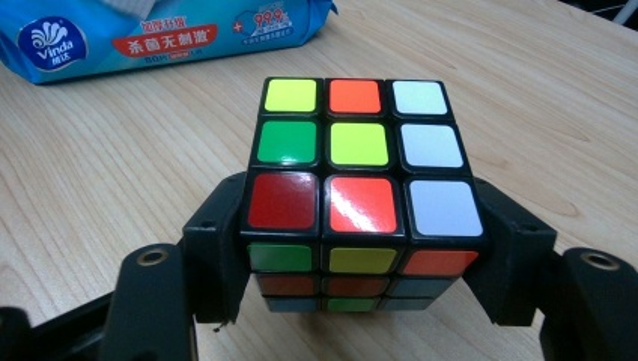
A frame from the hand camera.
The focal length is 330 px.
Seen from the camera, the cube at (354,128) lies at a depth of 8 cm.
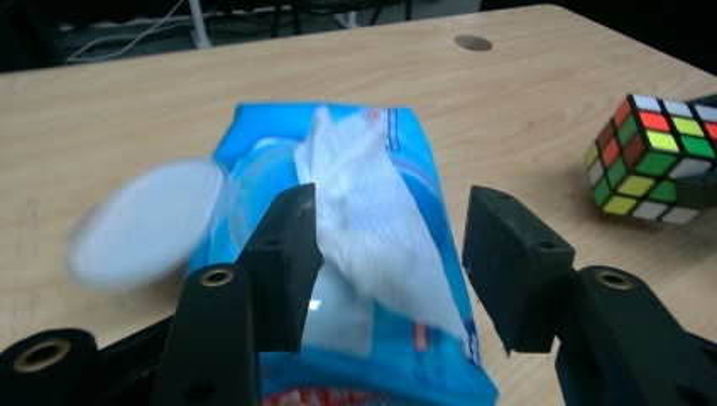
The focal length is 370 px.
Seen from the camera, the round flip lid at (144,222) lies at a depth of 17 cm.
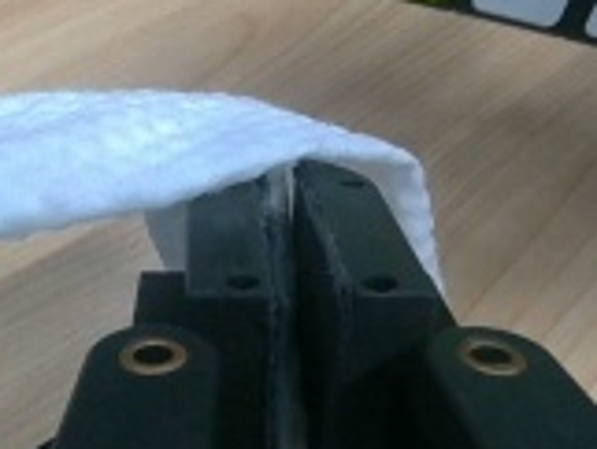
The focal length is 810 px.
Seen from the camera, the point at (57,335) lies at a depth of 17 cm.
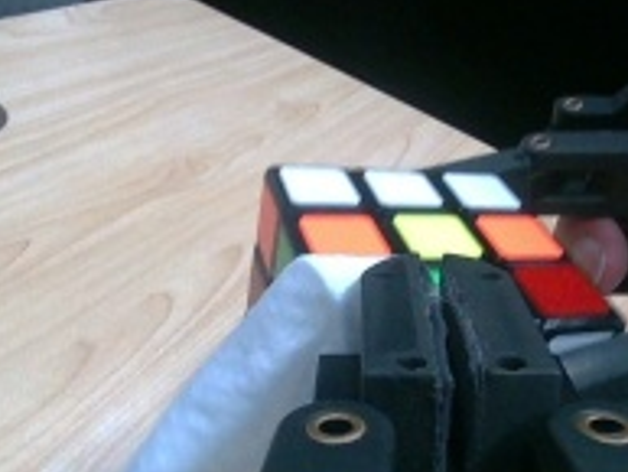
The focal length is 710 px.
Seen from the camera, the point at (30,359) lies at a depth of 26 cm.
